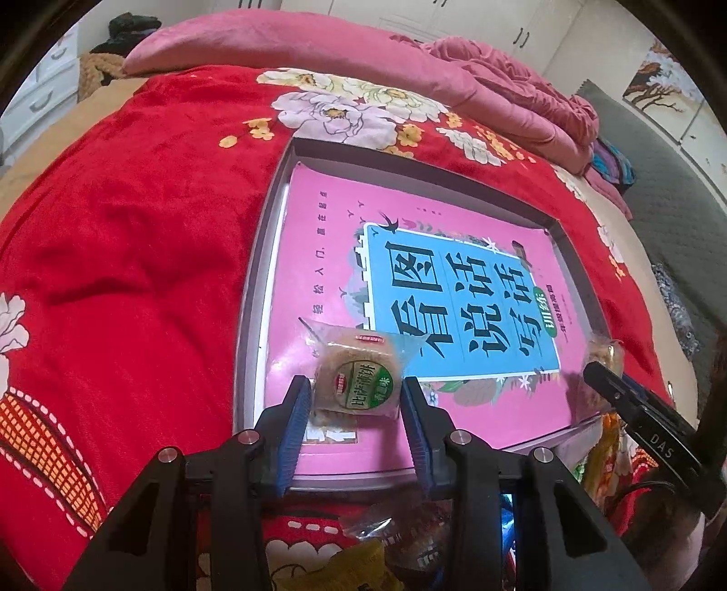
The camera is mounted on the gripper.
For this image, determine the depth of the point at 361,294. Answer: 0.17 meters.
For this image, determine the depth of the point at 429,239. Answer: 0.21 meters.
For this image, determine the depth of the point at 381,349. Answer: 0.11 meters.
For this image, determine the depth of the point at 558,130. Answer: 0.54 meters.
